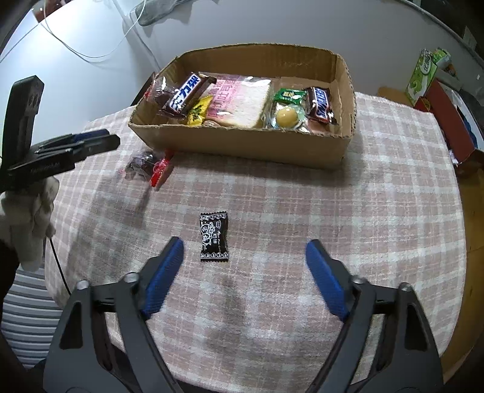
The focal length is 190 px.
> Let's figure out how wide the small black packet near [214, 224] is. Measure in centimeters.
about 2.4 cm
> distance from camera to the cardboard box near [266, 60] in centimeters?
about 22.9 cm
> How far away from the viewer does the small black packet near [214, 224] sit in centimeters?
about 18.1 cm
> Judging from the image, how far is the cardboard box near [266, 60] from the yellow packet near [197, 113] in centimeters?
about 15.0 cm
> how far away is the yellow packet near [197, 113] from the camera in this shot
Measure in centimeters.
about 18.1 cm
